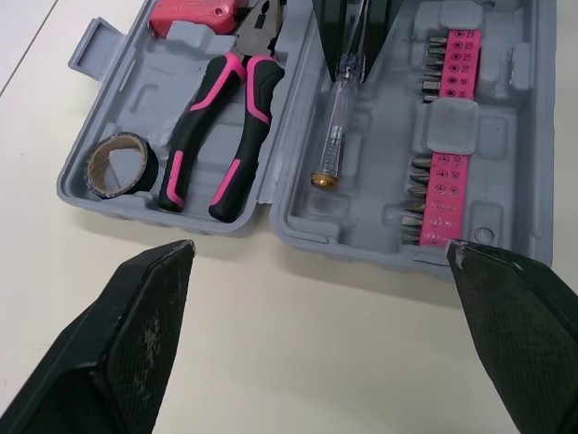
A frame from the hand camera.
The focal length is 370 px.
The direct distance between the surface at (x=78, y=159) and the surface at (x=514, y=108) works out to 23.9 cm.
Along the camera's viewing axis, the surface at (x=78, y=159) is 21.1 cm out.
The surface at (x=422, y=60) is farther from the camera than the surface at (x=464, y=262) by 10.8 cm.
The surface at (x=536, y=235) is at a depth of 15.1 cm.
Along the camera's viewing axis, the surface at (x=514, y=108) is 18.5 cm out.
